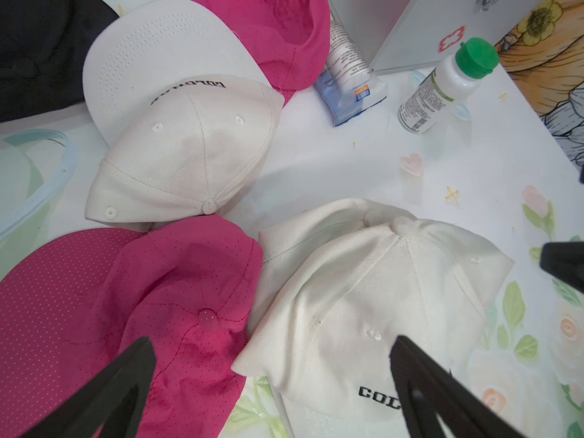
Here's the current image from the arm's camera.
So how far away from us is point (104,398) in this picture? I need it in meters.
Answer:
0.063 m.
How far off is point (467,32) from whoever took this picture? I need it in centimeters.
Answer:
36.2 cm.
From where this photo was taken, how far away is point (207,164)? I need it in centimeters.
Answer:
19.8 cm.
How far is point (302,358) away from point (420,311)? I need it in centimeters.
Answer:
9.1 cm.
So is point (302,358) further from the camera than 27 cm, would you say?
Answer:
No.
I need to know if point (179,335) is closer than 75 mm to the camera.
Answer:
No.
